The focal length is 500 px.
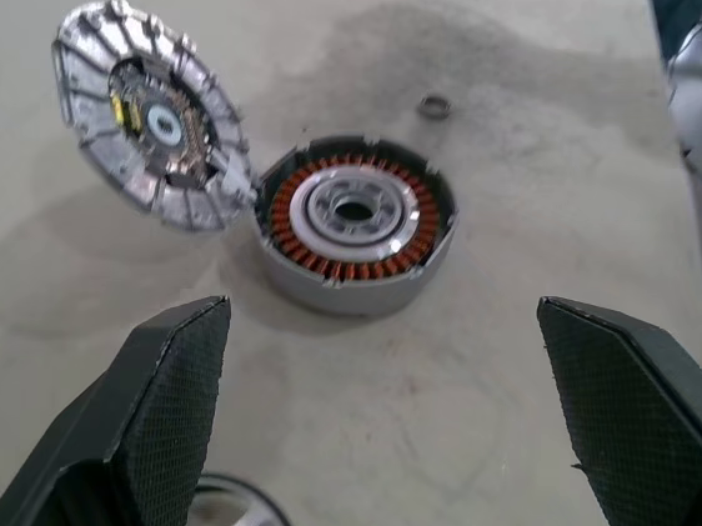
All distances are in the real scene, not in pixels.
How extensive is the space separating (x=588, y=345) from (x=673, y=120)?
1.016 feet

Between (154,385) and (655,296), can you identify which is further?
(655,296)

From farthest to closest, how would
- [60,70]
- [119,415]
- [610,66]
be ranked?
1. [610,66]
2. [60,70]
3. [119,415]

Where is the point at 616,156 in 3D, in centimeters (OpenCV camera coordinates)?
(15.8, -6.3, 29.4)

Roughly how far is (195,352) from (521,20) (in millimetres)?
399

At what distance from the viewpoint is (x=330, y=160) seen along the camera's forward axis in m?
0.244

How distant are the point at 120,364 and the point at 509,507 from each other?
15.1 cm

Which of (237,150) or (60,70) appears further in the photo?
(237,150)

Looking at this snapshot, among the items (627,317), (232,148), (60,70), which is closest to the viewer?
(627,317)

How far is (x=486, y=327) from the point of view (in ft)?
0.703

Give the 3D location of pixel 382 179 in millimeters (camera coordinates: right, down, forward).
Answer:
(15, -40, 238)

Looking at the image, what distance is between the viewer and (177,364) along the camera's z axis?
0.248ft

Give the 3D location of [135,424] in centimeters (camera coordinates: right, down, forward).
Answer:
(-2.8, 2.1, 6.1)

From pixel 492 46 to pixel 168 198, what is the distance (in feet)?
0.933

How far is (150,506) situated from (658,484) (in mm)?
69

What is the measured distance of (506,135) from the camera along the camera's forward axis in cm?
29.8

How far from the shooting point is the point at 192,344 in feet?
0.274

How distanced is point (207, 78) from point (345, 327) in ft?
0.416

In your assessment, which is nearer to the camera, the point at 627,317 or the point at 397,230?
the point at 627,317

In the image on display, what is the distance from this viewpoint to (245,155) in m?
0.219

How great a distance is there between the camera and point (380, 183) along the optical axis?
236 mm

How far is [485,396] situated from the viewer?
7.66 inches

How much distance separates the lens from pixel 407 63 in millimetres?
339
